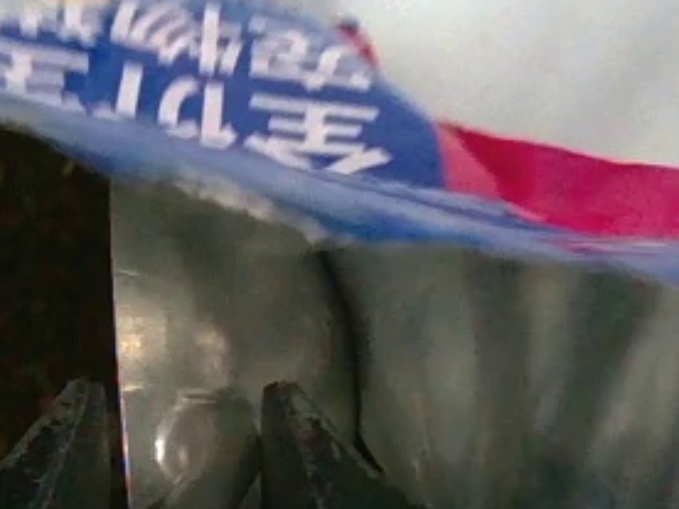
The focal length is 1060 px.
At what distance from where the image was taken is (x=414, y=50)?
0.400 meters

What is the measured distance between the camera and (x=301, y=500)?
100 millimetres

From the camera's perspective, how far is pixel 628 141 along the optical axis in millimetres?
404

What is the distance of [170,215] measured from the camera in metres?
0.183

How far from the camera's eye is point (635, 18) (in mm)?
412

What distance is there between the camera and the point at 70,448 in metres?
0.112
